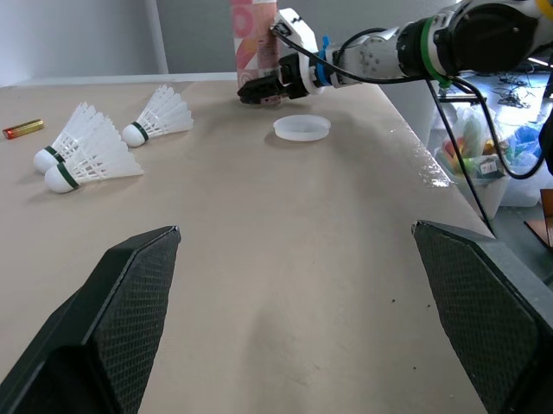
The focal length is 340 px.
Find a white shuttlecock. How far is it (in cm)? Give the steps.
Location: (166, 116)
Edge pixels: (136, 146), (181, 101)
Span in the image = √((181 − 136)² + (146 − 101)²) = 64 px
Actual span ≈ 7.9 cm
Depth = focal length × actual span ÷ span in the image = 340 × 7.9 ÷ 64 = 42.0 cm
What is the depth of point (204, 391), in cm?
14.6
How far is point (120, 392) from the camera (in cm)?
6.3
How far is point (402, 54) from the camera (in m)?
0.373
